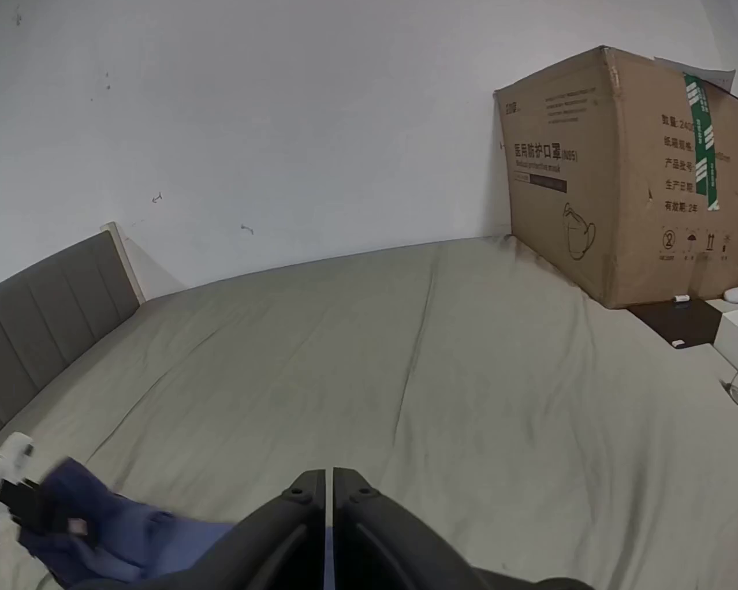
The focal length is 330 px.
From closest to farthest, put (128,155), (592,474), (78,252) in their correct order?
(592,474)
(78,252)
(128,155)

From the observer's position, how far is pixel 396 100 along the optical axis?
95.5cm

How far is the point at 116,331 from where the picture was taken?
2.988 ft

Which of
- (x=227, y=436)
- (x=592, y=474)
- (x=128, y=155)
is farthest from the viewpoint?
(x=128, y=155)

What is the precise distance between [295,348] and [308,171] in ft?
2.274

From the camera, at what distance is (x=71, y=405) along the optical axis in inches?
20.07

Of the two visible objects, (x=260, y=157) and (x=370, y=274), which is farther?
(x=260, y=157)

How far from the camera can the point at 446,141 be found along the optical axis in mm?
1007

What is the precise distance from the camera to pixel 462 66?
903mm

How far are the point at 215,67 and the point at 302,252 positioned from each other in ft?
2.473

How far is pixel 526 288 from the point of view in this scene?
0.682 m

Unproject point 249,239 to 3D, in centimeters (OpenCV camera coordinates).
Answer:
(-43.1, -21.2, 113.7)

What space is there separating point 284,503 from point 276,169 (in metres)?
1.117

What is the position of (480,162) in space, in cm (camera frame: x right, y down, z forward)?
(38.0, -45.0, 103.0)

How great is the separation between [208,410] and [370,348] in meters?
0.286

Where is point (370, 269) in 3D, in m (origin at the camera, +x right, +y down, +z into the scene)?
(0.005, -0.073, 0.944)

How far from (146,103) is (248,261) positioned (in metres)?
0.757

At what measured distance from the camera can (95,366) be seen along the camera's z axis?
0.681 metres

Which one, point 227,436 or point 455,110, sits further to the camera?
point 455,110

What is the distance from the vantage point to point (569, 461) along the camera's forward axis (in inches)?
11.12

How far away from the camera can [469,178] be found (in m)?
1.053

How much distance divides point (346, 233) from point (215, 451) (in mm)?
884
